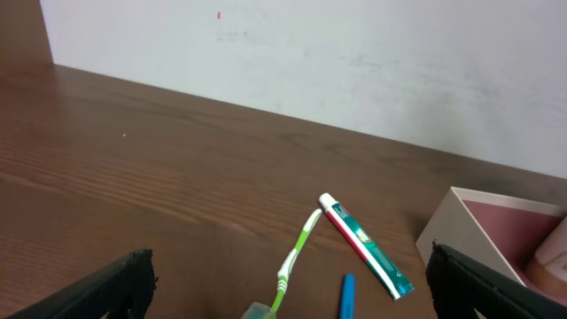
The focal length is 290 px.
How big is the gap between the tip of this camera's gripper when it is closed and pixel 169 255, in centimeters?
22.3

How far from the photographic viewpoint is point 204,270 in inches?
10.74

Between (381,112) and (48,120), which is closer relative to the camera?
(48,120)

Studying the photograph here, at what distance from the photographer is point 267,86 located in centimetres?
59.8

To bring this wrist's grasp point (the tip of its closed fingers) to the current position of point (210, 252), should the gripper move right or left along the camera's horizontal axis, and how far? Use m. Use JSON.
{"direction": "left", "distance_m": 0.076}

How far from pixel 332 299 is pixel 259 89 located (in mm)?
446

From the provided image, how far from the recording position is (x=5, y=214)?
28.2cm

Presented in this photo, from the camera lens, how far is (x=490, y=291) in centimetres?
6.6

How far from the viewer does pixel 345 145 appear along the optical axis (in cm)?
55.6

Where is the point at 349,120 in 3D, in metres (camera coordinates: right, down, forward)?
(0.135, -0.084, 0.614)

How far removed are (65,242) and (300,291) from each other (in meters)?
0.228

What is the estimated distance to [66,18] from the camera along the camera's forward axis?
0.577 meters

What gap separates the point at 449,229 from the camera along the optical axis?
298 millimetres

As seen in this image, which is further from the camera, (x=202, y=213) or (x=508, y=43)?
(x=508, y=43)

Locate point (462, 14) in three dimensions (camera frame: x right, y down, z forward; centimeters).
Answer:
(30.5, -25.3, 49.4)

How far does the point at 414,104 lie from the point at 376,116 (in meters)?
0.076

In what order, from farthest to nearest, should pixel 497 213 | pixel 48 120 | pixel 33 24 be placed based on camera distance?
1. pixel 33 24
2. pixel 48 120
3. pixel 497 213

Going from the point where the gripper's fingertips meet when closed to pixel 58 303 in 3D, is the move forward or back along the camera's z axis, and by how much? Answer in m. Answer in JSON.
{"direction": "back", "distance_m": 0.035}

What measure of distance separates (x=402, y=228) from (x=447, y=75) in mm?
339

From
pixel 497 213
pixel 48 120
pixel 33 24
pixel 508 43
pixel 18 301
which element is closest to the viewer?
pixel 18 301

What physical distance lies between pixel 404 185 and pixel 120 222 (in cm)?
40.8

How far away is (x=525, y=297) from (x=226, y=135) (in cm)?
47.3

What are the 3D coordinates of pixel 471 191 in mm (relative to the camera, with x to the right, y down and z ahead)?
(202, 34, 310)

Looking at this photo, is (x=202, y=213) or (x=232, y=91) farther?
(x=232, y=91)

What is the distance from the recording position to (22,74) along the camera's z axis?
0.552 m

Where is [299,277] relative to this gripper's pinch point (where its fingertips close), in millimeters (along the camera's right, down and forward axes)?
(14, 83, 190)

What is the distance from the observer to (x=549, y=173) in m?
0.620
